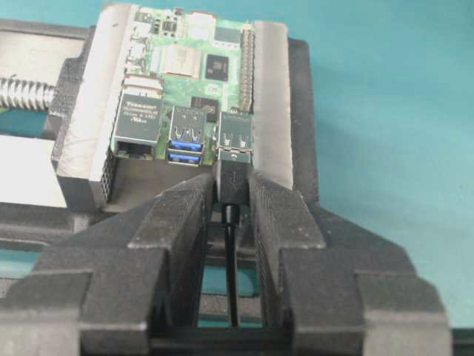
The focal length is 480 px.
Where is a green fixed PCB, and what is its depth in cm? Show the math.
Pixel: (189, 61)
Edges: (124, 79), (251, 96)
Apparent size = √((251 − 124)² + (96 − 79)²) = 128 px
Actual size ≈ 5.5 cm
Depth = focal length × actual size / apparent size = 480 × 5.5 / 128 = 20.6 cm
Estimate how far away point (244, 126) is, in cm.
18.9
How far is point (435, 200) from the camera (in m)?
0.271
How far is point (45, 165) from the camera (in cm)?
20.5
